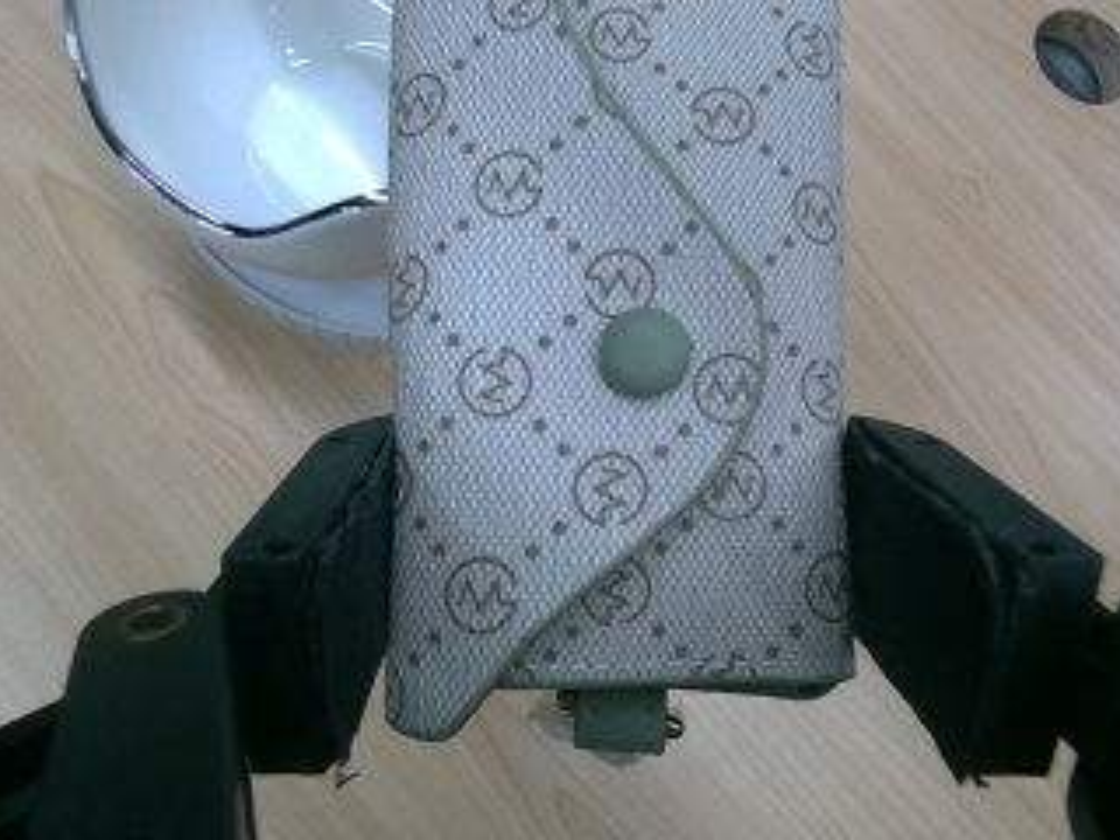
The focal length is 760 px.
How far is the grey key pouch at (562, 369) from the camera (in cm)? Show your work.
True span ≈ 4.8 cm
Opposite edges: (397, 369), (841, 369)
Apparent span = 841 - 397 = 444 px
Depth = focal length × true span / apparent span = 760 × 4.8 / 444 = 8.2 cm
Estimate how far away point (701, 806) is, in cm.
24.6
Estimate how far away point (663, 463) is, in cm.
7.6
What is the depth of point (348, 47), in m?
0.264
